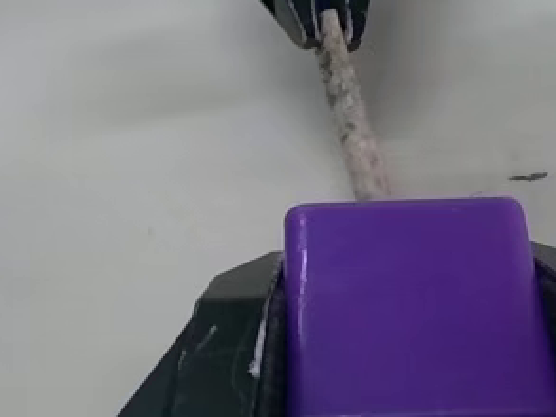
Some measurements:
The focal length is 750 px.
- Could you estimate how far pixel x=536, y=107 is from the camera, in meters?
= 0.127
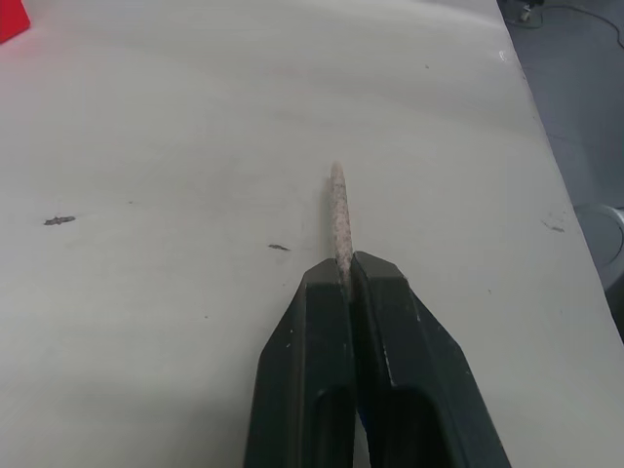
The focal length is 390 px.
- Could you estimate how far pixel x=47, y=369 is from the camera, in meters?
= 0.090
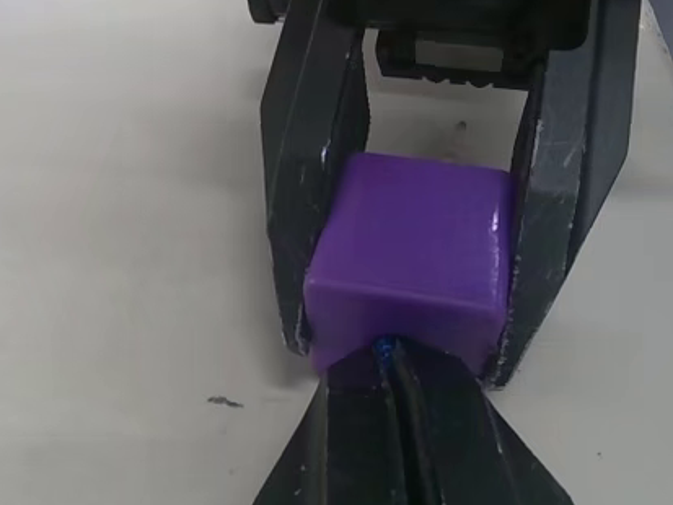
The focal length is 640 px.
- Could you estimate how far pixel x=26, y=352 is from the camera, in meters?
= 0.117
